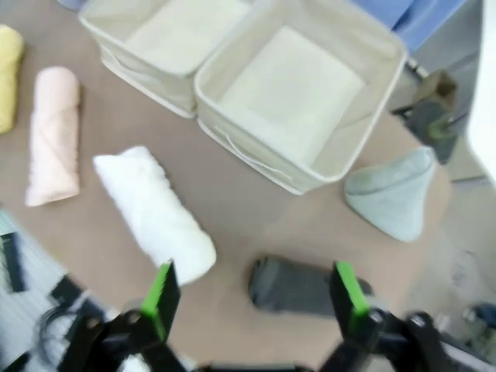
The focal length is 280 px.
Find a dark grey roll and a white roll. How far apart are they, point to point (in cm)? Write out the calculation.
Dark grey roll: pixel (297, 285), depth: about 38.8 cm
White roll: pixel (155, 211), depth: about 36.4 cm
Gap across the image: about 22.4 cm
Depth gap = 38.8 - 36.4 = 2.4 cm
Total distance = sqrt(gap across the image^2 + depth gap^2) = sqrt(22.4^2 + 2.4^2) = 22.5 cm
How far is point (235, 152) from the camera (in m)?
0.441
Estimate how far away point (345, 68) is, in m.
0.493
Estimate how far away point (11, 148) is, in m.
0.399
